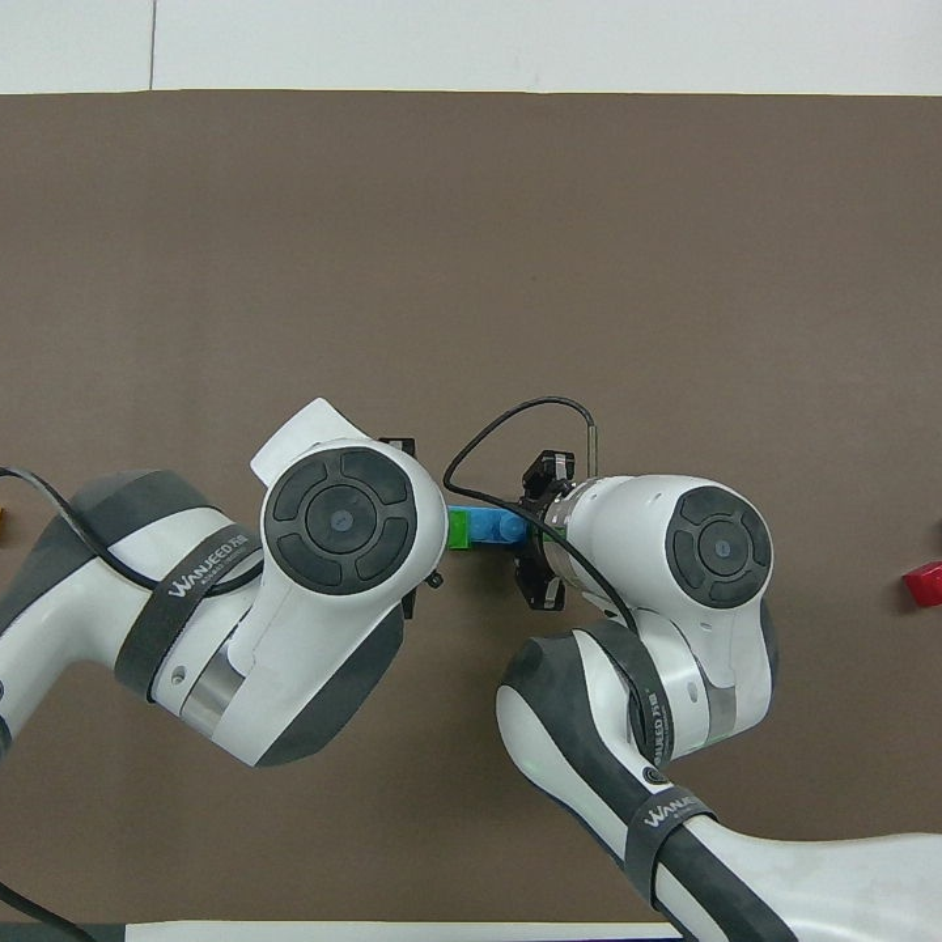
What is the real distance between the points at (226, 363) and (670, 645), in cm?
54.5
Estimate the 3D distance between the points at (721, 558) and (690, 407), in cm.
37.4
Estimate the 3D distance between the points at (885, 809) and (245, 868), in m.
0.587
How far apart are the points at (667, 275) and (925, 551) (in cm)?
36.1
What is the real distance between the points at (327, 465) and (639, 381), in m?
0.505
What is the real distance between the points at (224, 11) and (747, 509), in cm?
76.4
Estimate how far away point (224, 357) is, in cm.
87.5
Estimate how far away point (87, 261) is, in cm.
88.1
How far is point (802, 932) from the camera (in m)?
0.395
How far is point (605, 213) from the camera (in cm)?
88.7
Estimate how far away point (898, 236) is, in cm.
88.3
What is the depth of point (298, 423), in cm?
56.1
